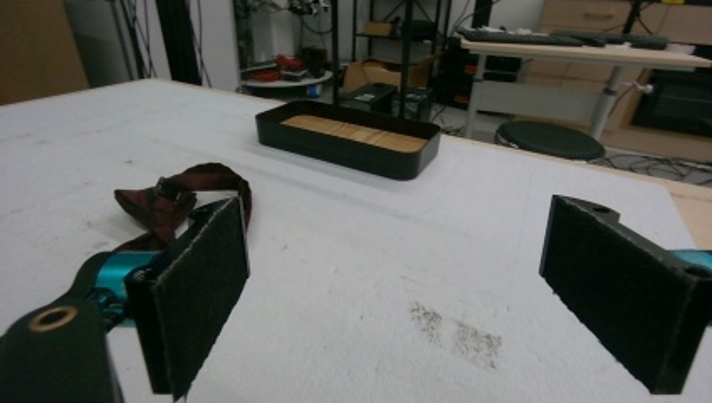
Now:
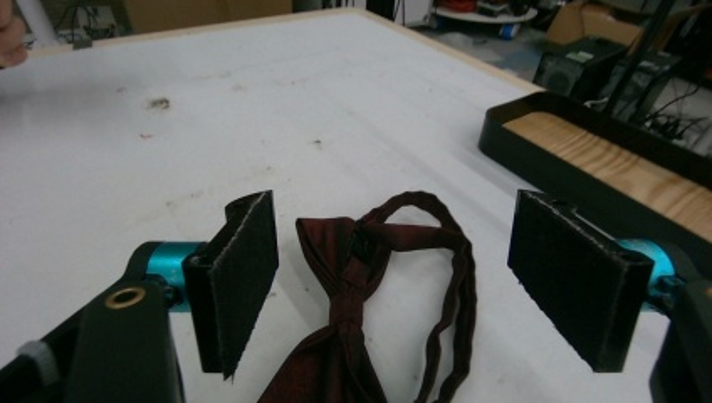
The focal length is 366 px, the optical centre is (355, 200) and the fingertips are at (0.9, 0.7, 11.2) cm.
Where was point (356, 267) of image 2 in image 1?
[163, 201]
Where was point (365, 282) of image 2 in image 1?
[172, 210]
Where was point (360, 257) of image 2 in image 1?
[164, 195]
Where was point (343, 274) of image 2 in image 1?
[154, 205]
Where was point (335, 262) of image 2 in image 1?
[146, 203]
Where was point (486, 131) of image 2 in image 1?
[261, 130]
